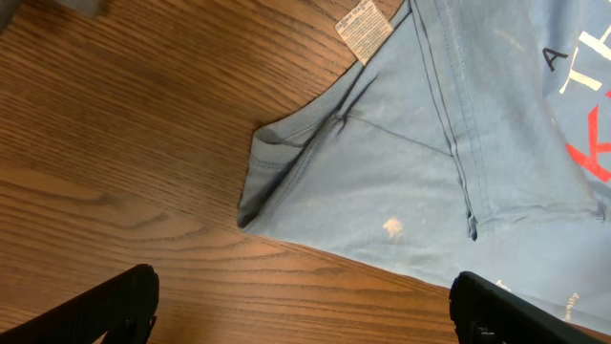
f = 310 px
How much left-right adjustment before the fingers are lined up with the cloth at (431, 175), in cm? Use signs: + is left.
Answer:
-9.0
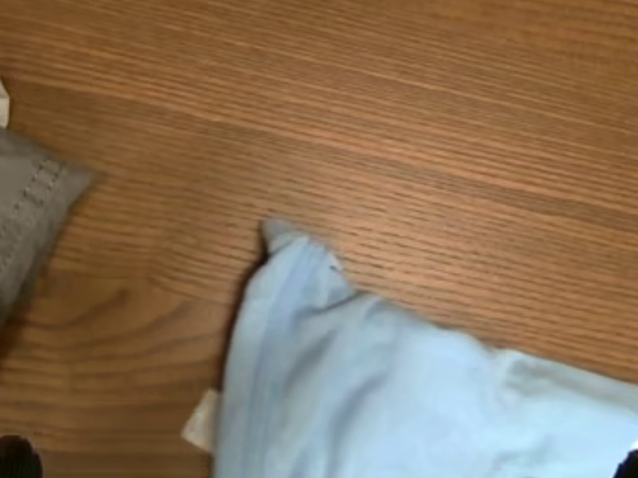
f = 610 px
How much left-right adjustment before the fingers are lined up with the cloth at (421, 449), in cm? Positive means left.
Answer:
-4.5
